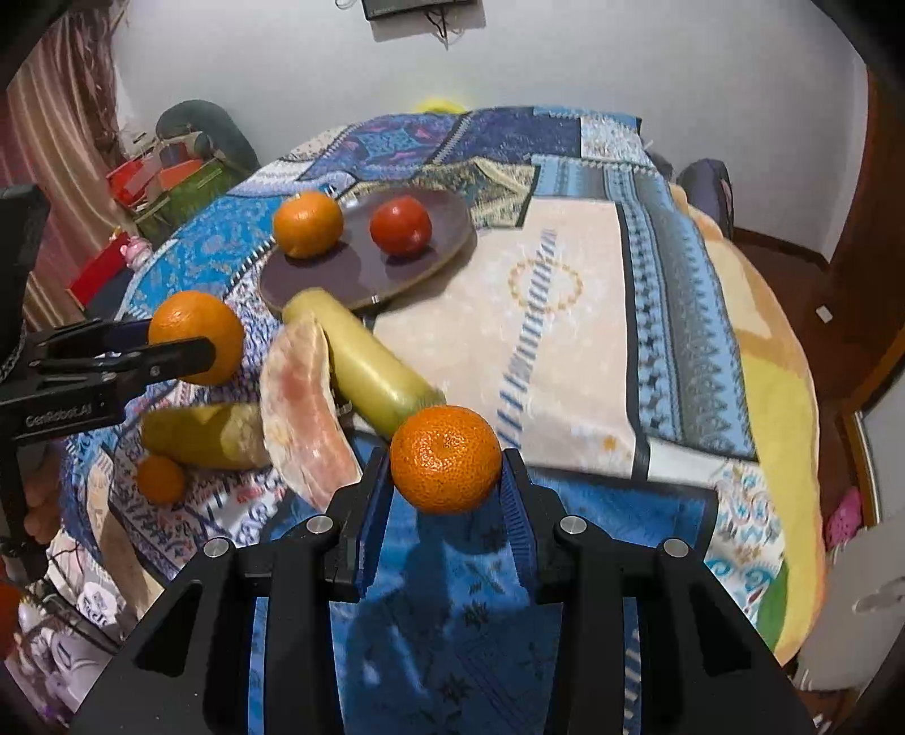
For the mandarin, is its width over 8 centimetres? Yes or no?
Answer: No.
